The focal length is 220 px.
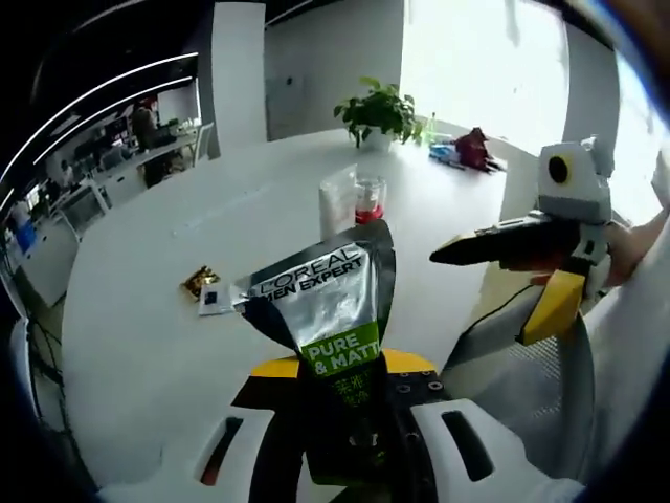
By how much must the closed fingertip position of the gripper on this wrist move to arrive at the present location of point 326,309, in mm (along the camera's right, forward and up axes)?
(-4, -23, 23)

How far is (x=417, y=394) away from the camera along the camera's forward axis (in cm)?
6.7

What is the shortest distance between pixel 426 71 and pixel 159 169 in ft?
12.457

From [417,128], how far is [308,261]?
3.502 feet

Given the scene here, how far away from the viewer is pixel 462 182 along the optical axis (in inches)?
28.37

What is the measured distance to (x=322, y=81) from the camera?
2326mm

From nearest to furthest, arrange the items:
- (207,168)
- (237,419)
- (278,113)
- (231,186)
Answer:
1. (237,419)
2. (231,186)
3. (207,168)
4. (278,113)

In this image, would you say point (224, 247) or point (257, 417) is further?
point (224, 247)

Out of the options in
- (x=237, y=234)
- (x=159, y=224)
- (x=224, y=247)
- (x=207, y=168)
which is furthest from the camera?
(x=207, y=168)

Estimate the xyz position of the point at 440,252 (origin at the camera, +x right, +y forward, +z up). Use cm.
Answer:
(9.1, 18.7, -0.1)

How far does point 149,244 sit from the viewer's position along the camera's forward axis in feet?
1.339

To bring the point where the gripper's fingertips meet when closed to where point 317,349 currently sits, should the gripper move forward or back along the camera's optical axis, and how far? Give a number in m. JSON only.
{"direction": "back", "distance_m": 0.031}

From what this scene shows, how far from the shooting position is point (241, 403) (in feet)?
0.204

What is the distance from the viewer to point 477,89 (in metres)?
1.421

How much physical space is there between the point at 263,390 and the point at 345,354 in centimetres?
4.0

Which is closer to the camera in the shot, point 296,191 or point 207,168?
point 296,191

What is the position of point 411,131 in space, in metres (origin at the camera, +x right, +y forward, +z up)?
(0.324, 0.853, 0.535)

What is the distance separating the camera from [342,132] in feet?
4.422

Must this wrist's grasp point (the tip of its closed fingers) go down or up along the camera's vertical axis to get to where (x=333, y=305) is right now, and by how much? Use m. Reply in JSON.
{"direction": "up", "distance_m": 0.025}

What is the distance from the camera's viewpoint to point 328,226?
20.9 cm

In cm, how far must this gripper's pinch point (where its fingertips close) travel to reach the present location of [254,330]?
19.4

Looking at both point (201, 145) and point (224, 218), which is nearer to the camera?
point (224, 218)

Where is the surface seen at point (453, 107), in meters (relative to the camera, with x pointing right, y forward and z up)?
(1.175, 1.702, 1.477)

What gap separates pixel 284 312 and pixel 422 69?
8.654 feet

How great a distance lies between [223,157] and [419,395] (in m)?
1.209

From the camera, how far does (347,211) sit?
8.65 inches

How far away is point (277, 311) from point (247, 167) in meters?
0.849
